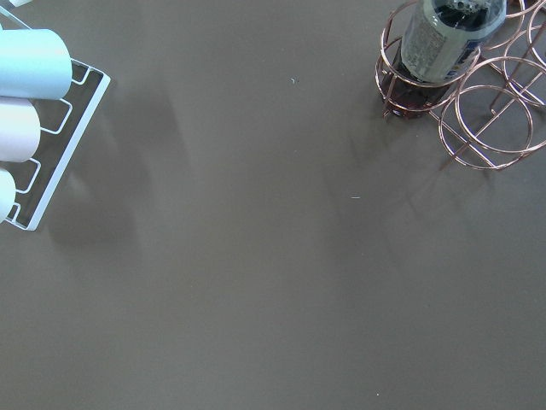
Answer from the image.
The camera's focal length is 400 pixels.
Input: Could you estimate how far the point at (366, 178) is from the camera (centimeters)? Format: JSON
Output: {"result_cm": 46}
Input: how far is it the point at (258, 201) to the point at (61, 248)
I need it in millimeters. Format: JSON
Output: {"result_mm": 261}
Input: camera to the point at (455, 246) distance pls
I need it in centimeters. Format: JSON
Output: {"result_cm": 43}
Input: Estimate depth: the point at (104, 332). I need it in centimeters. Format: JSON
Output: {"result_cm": 48}
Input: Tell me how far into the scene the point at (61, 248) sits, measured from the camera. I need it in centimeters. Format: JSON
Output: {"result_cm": 51}
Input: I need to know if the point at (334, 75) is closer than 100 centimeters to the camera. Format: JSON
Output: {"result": true}
